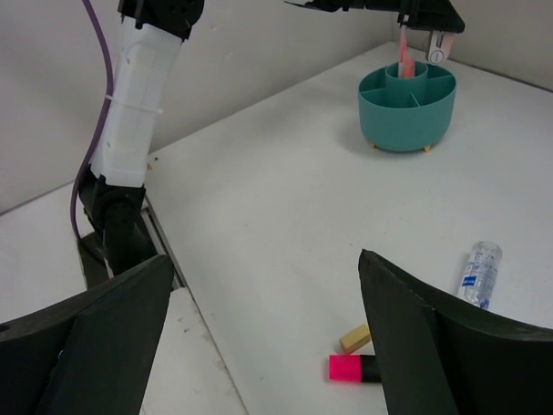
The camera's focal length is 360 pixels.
Prompt: Give me the depth of the surface at (102,190). A rough figure will do.
Response: 441 mm

Prompt: I want to know how far the surface at (232,398) is from the camera. A rough figure will do.
Response: 375 mm

Prompt: Judging from the image, how far is the surface at (452,92) from the surface at (232,398)? A rough figure will do.
Response: 505 mm

Prompt: How far from the camera would you say the surface at (63,316) is? A rough figure will do.
Response: 83 mm

Prompt: Range to the surface at (66,356)? A rough figure will do.
Response: 75 mm

Prompt: Depth estimate for the surface at (130,186), please. A rough figure will do.
Response: 460 mm

Prompt: So how far away from us is the surface at (266,326) in this picture? A rough figure will do.
Response: 428 mm

Prompt: The surface at (452,92): less than 300 mm from camera? Write 1 for yes and 0 for no.
Response: 0

